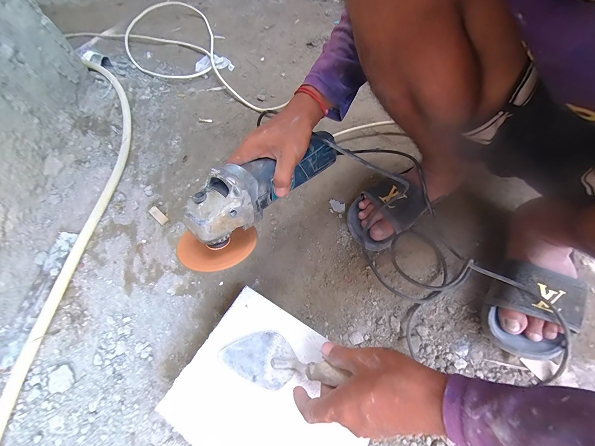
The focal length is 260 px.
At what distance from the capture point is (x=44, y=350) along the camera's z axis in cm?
44.7

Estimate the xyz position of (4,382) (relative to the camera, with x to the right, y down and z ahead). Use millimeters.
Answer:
(-485, 265, 425)

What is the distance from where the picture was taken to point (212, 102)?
75.1cm

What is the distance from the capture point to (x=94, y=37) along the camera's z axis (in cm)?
97.7

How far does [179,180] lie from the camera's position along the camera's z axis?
2.017ft

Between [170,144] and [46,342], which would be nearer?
[46,342]

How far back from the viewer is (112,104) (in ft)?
2.367

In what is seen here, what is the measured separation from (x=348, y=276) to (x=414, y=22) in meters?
0.368

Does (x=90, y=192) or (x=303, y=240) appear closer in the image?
(x=303, y=240)

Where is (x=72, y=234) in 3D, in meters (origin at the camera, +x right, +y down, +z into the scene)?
(-0.472, 0.025, 0.539)

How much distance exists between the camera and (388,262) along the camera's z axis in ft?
1.527

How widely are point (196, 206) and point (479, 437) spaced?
0.324 metres

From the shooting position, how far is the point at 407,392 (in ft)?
0.723

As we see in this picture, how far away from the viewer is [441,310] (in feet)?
1.456

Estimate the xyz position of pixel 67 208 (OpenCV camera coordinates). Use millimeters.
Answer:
(-512, -33, 573)

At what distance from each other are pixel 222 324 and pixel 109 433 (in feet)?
0.825

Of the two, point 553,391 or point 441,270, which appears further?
point 441,270

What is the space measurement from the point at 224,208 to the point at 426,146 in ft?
1.016

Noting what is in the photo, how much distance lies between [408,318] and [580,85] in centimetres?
36.8

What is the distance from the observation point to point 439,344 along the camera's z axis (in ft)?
1.373

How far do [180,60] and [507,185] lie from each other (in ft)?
3.327

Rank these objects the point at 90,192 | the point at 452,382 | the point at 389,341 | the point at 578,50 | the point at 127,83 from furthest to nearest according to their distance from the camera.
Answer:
the point at 127,83 > the point at 90,192 > the point at 389,341 > the point at 452,382 > the point at 578,50

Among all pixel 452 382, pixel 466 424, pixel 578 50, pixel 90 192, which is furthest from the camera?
pixel 90 192
